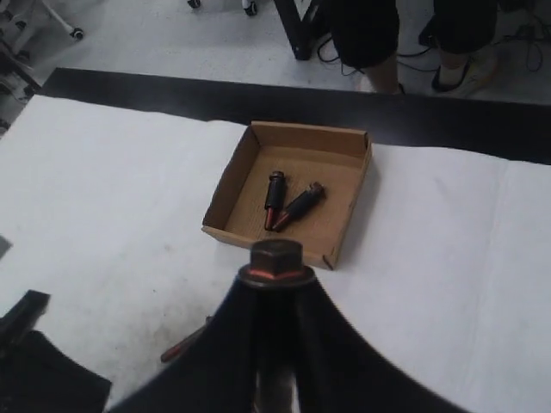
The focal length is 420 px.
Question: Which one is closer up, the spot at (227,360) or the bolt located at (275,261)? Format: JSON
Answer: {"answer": "spot at (227,360)"}

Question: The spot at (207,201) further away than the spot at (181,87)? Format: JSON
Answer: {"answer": false}

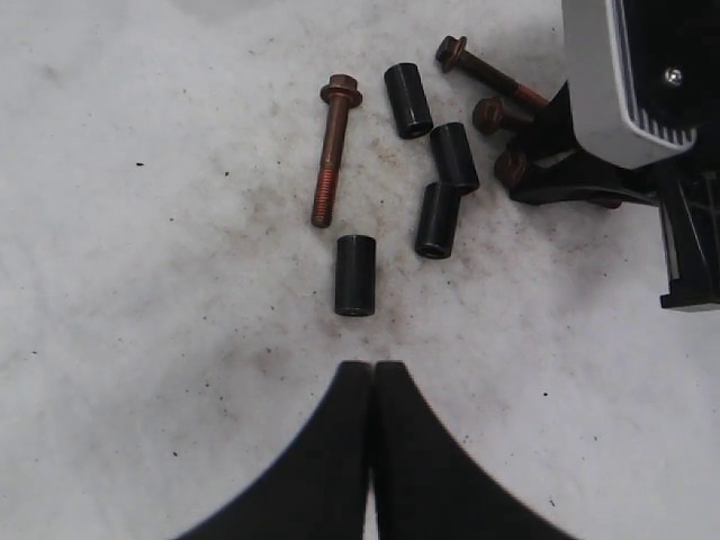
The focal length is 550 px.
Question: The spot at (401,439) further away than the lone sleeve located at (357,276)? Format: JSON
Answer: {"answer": false}

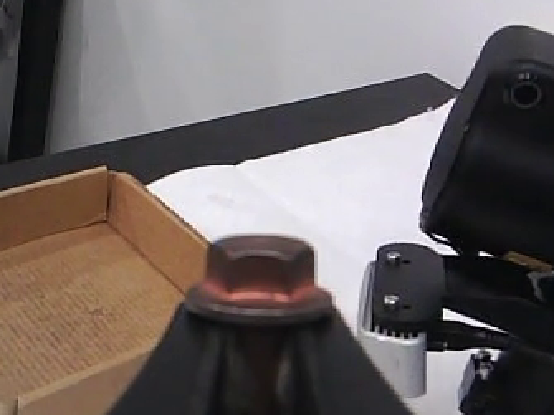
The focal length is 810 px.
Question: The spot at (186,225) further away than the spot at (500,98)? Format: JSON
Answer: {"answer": true}

